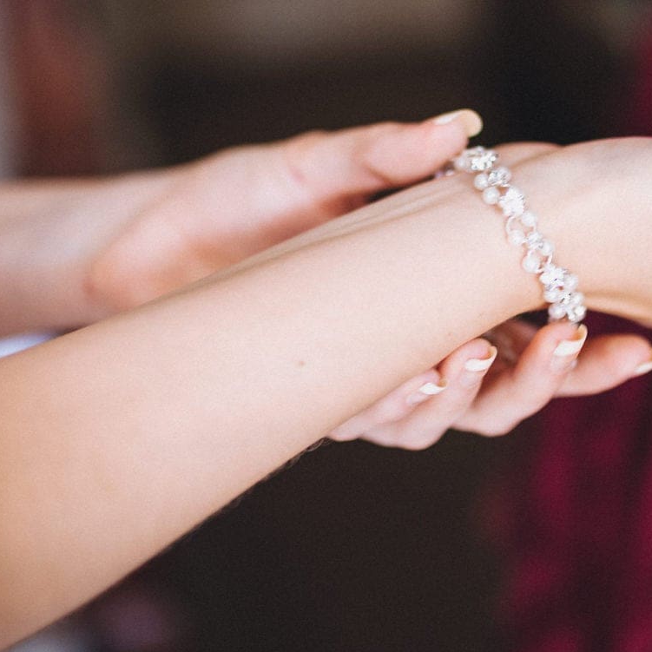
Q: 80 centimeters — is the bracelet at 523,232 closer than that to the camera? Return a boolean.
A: true
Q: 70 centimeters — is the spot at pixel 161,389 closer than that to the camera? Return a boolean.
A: true
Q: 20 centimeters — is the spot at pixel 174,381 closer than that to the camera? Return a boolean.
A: false
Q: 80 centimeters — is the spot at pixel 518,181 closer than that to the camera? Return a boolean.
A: true
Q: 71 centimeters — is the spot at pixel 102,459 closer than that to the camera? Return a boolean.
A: true
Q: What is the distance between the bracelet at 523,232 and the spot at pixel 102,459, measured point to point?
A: roughly 0.128 meters
